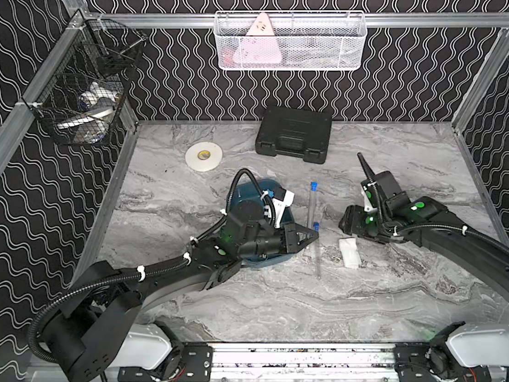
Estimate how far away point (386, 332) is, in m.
0.80
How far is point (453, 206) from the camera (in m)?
1.02
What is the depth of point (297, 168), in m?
1.11
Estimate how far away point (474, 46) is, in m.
1.04
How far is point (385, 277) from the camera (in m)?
0.89
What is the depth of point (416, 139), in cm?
119.6
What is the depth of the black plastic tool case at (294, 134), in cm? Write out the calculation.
Edge pixels: (258, 128), (329, 139)
Real size: about 23.7 cm
Apparent size = sqrt((329 - 258)^2 + (139 - 128)^2) = 72 px
Focal length: about 340 px
Depth = focal length * real size / apparent size = 340 * 23.7 / 72 = 111.9 cm
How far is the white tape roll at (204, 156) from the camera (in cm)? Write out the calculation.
Edge pixels: (188, 148), (219, 163)
Real size: about 11.8 cm
Apparent size = sqrt((219 - 188)^2 + (163 - 148)^2) = 34 px
Depth = focal length * real size / apparent size = 340 * 11.8 / 34 = 118.0 cm
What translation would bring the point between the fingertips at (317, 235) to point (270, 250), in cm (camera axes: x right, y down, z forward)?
-10.6, 1.7, -6.9
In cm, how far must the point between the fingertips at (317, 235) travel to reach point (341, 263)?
17.4
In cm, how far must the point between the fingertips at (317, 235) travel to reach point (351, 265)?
19.1
